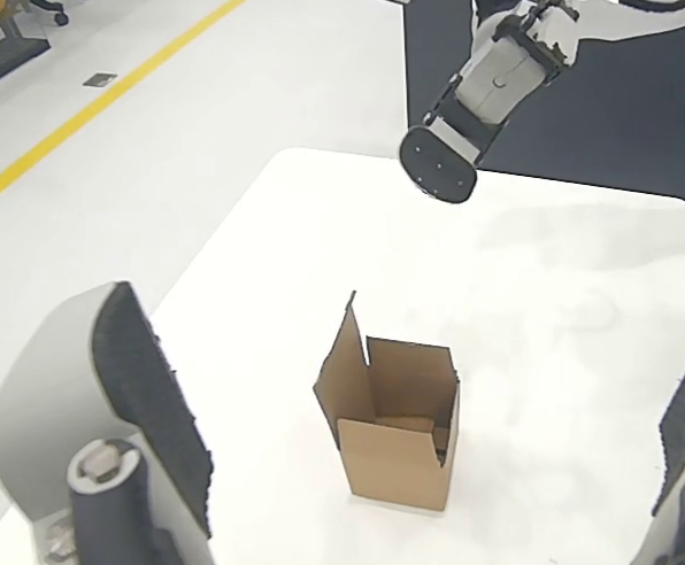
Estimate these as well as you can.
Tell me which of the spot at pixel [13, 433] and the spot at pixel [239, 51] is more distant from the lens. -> spot at pixel [239, 51]
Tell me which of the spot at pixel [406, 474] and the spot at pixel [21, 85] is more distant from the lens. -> spot at pixel [21, 85]
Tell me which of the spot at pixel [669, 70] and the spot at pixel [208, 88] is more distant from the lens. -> spot at pixel [208, 88]
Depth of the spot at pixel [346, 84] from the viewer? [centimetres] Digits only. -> 242
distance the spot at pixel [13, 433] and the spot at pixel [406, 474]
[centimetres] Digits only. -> 36
